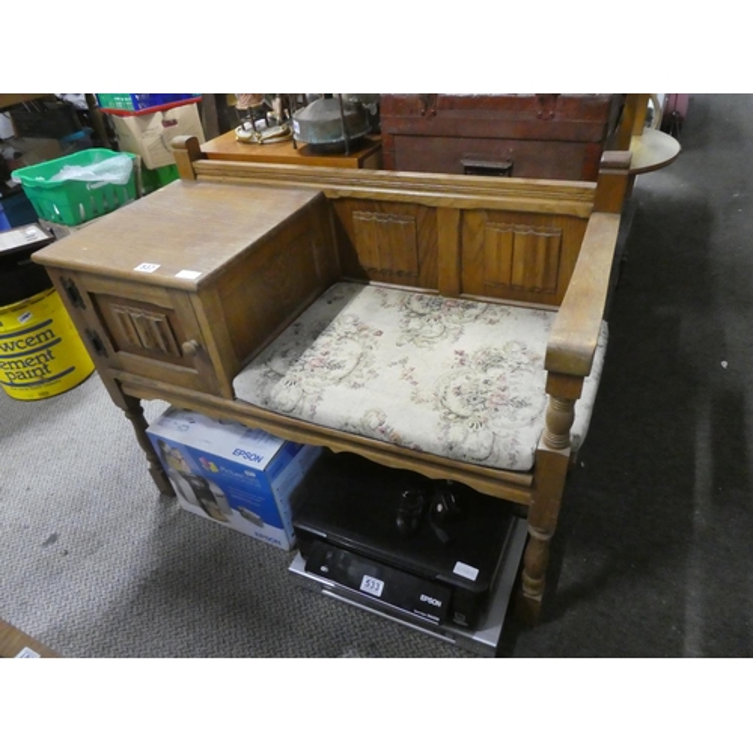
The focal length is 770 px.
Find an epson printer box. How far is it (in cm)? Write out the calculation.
Position in the image: (234, 473)
Edges: (149, 426), (294, 506)
Size in the image = √((294 − 149)² + (506 − 426)²) = 166 px
True size ≈ 29.7 cm
Distance from the camera = focal length × true size ÷ size in the image = 770 × 29.7 ÷ 166 = 137.8 cm
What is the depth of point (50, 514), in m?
1.57
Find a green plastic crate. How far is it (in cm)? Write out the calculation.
Position in the image: (74, 192)
Edges: (24, 189), (134, 189)
Size in the image = 134 − 24 = 110 px
True size ≈ 29.8 cm
Distance from the camera = focal length × true size ÷ size in the image = 770 × 29.8 ÷ 110 = 208.6 cm
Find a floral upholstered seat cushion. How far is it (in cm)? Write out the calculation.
Position in the image: (417, 374)
Edges: (258, 356), (595, 395)
Size in the image = √((595 − 258)² + (395 − 356)²) = 339 px
True size ≈ 54.5 cm
Distance from the camera = focal length × true size ÷ size in the image = 770 × 54.5 ÷ 339 = 123.8 cm
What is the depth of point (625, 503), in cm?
146.8
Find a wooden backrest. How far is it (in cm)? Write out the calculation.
Position in the image: (440, 223)
Edges: (182, 178), (576, 246)
Size in the image = √((576 − 182)² + (246 − 178)²) = 400 px
True size ≈ 69.0 cm
Distance from the camera = focal length × true size ÷ size in the image = 770 × 69.0 ÷ 400 = 132.8 cm
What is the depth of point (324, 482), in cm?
138.1
